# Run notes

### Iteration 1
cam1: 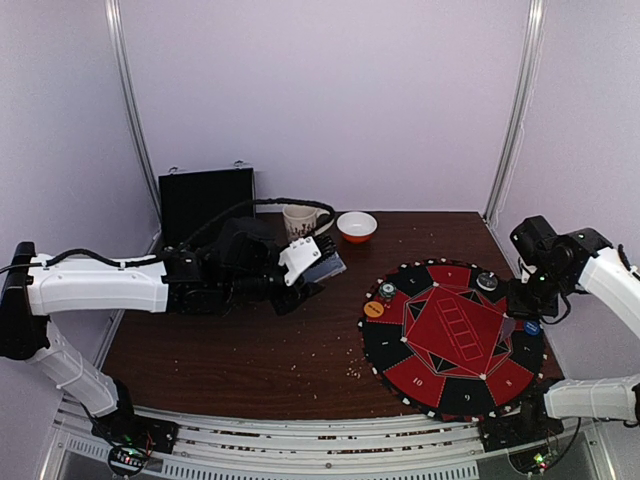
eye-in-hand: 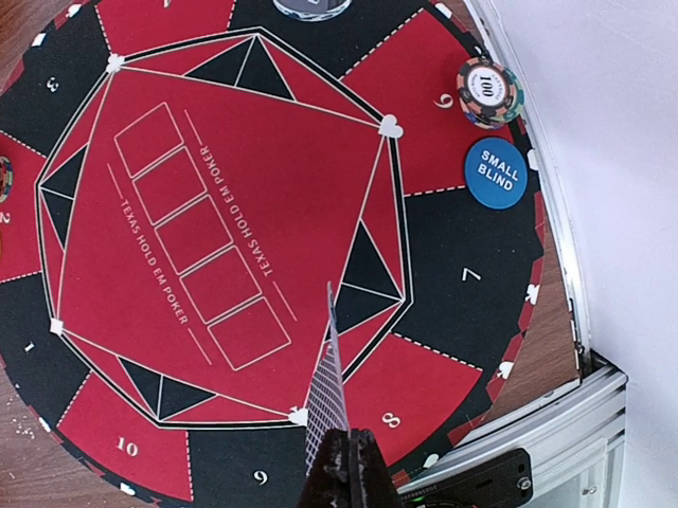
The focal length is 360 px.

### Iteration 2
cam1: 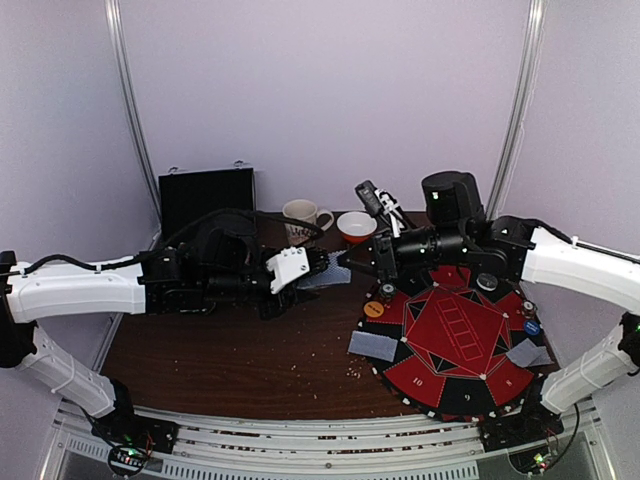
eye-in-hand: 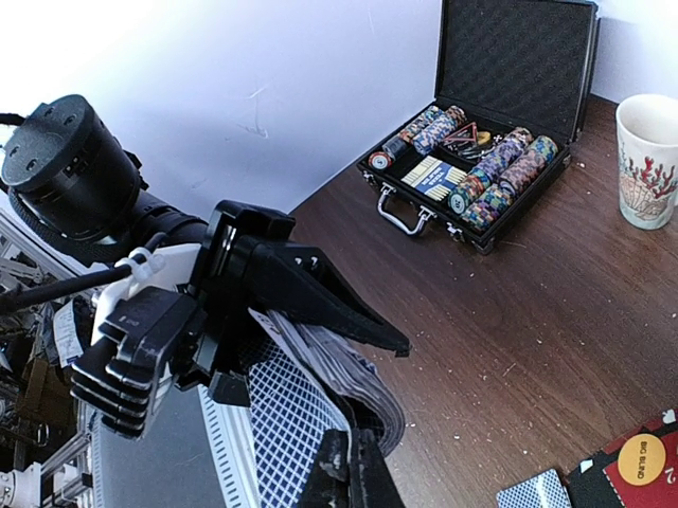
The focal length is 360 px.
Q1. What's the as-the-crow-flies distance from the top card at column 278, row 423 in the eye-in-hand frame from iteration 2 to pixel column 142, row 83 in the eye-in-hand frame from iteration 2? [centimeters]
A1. 61.8

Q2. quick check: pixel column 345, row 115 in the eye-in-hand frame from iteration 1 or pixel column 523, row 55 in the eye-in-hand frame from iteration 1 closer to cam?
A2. pixel column 345, row 115 in the eye-in-hand frame from iteration 1

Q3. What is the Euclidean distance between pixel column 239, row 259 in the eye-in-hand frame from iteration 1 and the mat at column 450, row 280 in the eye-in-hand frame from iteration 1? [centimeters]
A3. 13.8

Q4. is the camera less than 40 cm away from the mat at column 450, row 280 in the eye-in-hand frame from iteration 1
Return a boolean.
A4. True

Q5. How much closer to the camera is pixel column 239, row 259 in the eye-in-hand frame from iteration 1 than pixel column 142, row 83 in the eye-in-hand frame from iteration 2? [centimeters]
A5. 28.7

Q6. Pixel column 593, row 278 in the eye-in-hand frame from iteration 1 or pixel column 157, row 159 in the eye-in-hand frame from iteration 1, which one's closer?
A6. pixel column 157, row 159 in the eye-in-hand frame from iteration 1

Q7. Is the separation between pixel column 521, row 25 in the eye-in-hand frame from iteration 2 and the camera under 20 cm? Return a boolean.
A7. False

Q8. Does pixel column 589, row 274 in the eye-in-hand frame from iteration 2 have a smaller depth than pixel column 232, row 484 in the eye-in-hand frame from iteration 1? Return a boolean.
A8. False

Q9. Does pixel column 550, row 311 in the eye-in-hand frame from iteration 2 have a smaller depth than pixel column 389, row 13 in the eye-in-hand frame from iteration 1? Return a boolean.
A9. False

